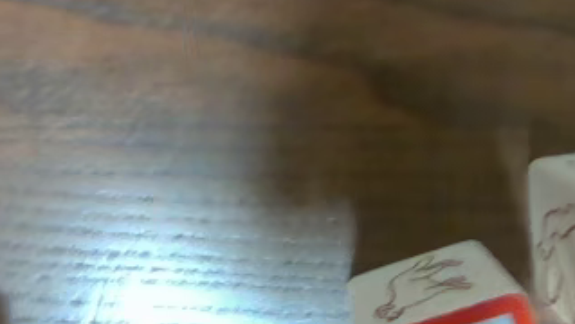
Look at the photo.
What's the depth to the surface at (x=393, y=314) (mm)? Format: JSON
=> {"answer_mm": 102}
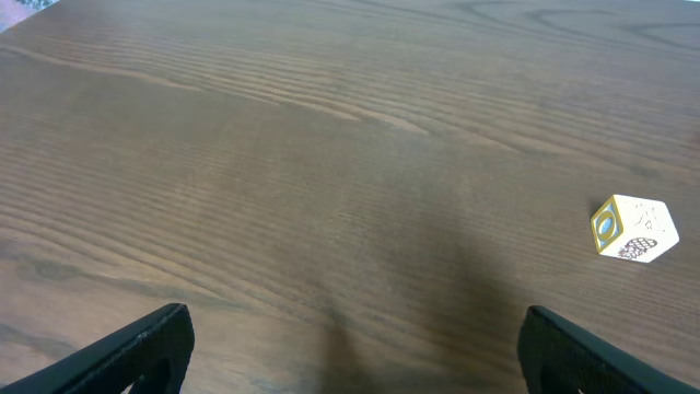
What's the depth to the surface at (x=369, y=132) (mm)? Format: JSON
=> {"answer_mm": 305}
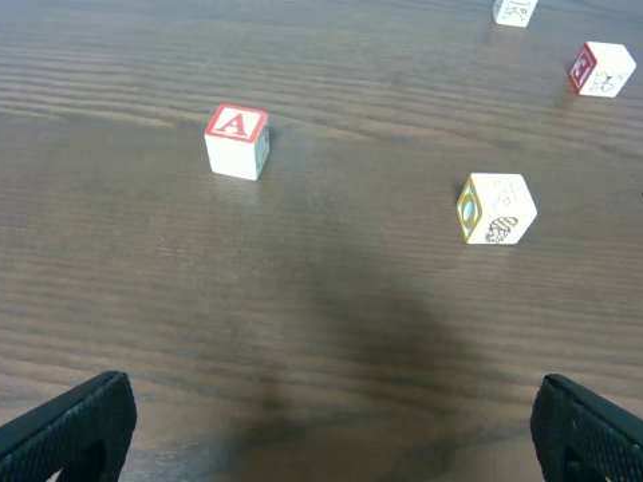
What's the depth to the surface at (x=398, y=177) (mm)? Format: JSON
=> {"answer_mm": 280}
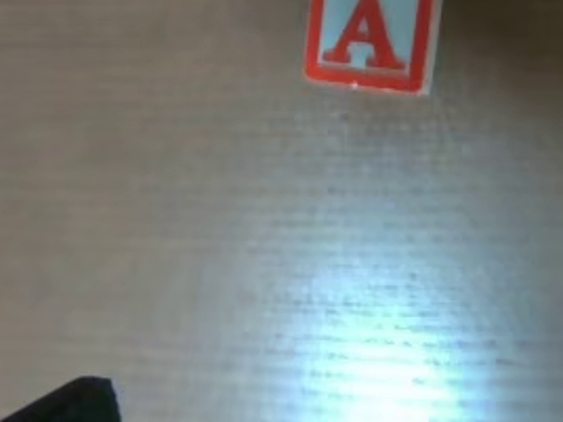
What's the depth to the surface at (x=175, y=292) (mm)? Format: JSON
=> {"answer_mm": 221}
